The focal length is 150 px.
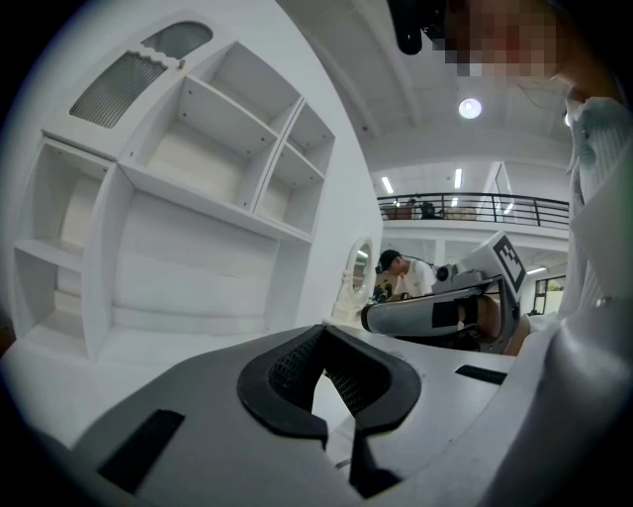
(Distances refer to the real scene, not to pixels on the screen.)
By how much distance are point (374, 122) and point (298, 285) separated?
17.932ft

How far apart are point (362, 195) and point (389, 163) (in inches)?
148.58

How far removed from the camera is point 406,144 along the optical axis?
3.667 metres

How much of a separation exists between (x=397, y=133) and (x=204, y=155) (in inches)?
226.22

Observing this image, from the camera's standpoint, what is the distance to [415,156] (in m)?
3.577

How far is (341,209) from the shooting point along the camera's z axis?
4.069 feet

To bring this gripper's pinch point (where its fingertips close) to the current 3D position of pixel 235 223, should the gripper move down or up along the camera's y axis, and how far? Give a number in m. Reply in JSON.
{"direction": "up", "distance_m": 0.183}

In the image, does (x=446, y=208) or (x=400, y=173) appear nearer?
(x=446, y=208)

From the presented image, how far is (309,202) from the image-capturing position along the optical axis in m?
0.707

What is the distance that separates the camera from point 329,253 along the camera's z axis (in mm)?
1165

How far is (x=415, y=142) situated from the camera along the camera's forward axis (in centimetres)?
349.5

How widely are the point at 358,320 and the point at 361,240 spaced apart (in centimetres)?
81.1

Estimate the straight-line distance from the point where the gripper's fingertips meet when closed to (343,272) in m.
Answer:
1.299

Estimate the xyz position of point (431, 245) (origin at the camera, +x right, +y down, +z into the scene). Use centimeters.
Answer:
(300.1, -23.6, 346.0)

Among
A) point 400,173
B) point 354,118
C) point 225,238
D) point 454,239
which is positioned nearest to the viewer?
point 225,238

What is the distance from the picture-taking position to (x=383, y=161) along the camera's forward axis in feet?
13.769

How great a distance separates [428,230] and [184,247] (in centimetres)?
452.0

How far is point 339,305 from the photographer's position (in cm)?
130.7

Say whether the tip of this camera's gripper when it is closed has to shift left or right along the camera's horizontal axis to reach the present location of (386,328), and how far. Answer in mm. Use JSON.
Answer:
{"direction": "right", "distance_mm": 46}

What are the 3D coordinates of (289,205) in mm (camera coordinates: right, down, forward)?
(-168, -269, 797)

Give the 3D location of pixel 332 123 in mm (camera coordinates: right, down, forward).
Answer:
(112, -1117, 1036)

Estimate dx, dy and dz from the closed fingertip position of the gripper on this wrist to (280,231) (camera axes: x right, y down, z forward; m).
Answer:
(-0.155, -0.139, 0.437)

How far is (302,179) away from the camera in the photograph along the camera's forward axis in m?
0.717

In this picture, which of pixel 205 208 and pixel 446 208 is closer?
pixel 205 208

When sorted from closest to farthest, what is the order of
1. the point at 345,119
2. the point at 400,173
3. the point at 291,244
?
the point at 291,244 < the point at 345,119 < the point at 400,173

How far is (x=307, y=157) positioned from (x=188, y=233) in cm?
75.2
